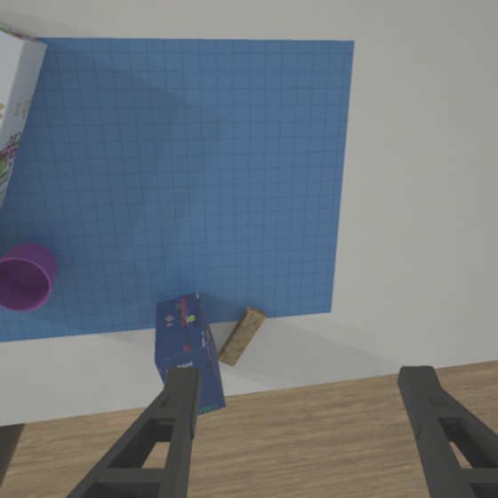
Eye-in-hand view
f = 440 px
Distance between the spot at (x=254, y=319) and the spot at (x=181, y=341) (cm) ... 9.6
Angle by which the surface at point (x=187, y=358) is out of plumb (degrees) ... 89
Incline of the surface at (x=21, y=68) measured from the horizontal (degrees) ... 89
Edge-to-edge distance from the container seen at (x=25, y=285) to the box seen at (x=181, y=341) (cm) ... 8.6
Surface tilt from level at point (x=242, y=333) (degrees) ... 1
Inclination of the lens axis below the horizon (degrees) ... 65
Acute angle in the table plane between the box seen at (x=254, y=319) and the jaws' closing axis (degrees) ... 58
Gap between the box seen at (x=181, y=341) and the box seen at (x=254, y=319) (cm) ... 0.7
